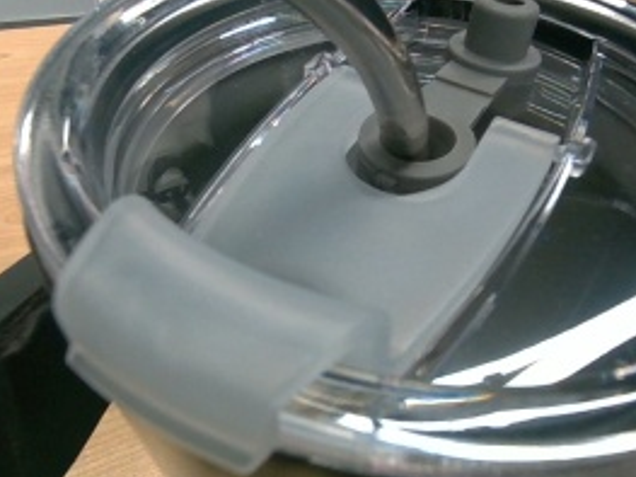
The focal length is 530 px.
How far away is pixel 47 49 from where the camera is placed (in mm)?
382

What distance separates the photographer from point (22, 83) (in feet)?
1.152

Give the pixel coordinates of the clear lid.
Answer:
(448, 231)

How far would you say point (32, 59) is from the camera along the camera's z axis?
14.65 inches

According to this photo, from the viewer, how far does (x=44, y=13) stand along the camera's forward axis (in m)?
1.590

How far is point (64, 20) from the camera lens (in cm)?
162.3

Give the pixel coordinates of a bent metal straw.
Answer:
(363,35)
